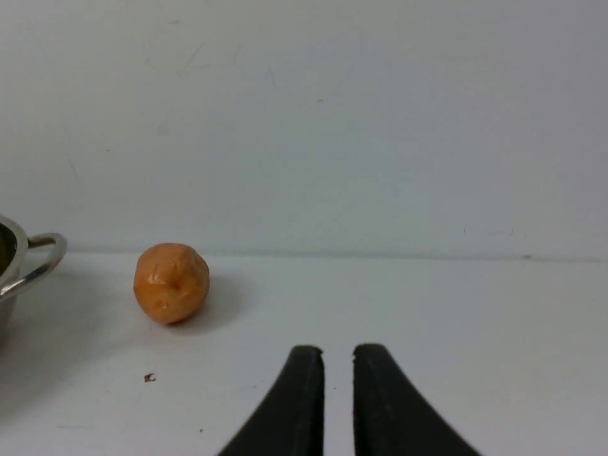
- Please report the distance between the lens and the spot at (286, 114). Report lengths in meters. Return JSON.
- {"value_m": 0.52}
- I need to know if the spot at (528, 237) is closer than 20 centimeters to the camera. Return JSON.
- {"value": false}
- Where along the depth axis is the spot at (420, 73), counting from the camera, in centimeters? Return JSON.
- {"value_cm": 49}
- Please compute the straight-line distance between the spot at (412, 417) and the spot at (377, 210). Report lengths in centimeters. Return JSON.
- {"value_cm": 48}
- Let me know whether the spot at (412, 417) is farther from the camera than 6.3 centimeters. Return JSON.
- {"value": true}
